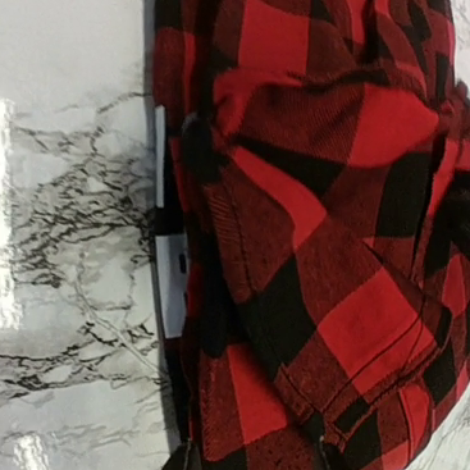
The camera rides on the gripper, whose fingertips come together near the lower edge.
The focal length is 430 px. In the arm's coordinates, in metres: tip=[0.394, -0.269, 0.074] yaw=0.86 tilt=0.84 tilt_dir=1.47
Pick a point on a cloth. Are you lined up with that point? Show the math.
Cloth: pixel (305, 35)
Spot straight below the gripper: (131, 394)
Offset right in the image ≈ 0.077 m
Offset up in the image ≈ 0.147 m
Image right, in the arm's axes = (cos(yaw), sin(yaw)) = (cos(0.86), sin(0.86)) = (0.652, 0.758)
Image up, in the arm's axes = (-sin(yaw), cos(yaw)) = (-0.758, 0.652)
Move = offset right × image right + offset up × image up = 0.077 × (0.652, 0.758) + 0.147 × (-0.758, 0.652) = (-0.061, 0.154) m
New position = tip + move = (0.394, -0.269) + (-0.061, 0.154) = (0.333, -0.115) m
Length of the move = √((-0.061)² + 0.154²) = 0.166 m
Lined up (within 0.02 m)? 0.166 ≥ 0.02, so no
